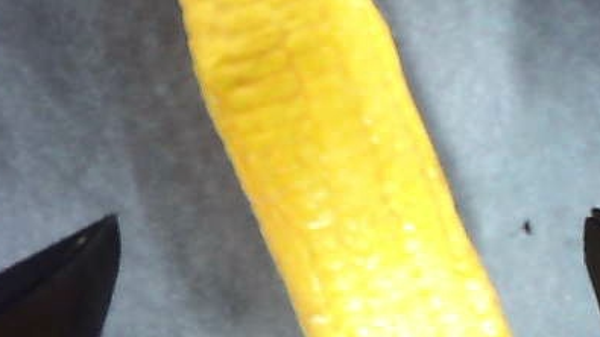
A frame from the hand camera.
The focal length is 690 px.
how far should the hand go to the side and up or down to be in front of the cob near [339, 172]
Left: 3 millimeters and up: 12 millimeters.
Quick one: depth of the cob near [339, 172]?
131 millimeters.
